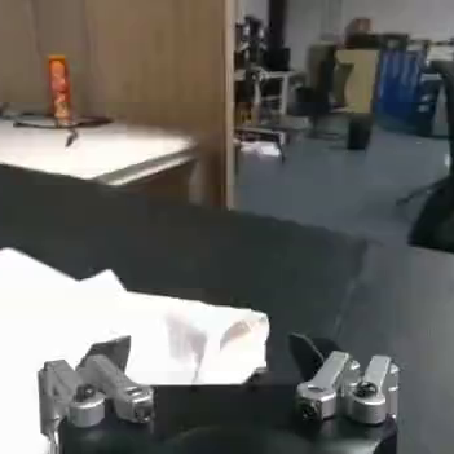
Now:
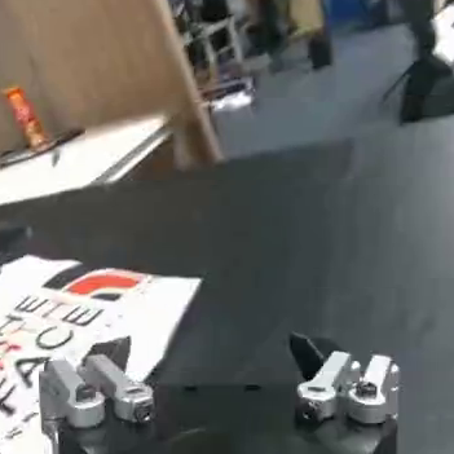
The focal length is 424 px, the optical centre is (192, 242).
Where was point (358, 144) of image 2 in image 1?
[375, 247]
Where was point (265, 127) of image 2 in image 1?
[283, 184]
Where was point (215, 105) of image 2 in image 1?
[244, 146]
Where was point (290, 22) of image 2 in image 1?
[340, 98]
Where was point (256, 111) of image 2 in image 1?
[281, 168]
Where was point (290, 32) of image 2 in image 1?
[336, 107]
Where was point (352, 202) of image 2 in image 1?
[351, 310]
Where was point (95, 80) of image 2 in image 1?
[140, 80]
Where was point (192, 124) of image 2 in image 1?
[216, 157]
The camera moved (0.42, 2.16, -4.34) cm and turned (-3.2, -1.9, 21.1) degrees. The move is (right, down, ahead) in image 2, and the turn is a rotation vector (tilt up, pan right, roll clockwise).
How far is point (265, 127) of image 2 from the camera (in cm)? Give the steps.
In image 1: (283, 184)
Lens distortion: small
Corrected for the turn = (283, 184) rotated by (3.2, 1.9, -21.1) degrees = (267, 128)
Shift in x = 267 - 265 = 2 px, too small to triangulate
Depth ≈ 376.9 cm
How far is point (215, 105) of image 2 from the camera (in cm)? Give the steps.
In image 1: (244, 146)
Lens distortion: small
Corrected for the turn = (244, 146) rotated by (3.2, 1.9, -21.1) degrees = (216, 106)
Shift in x = 216 - 215 = 1 px, too small to triangulate
Depth ≈ 482.0 cm
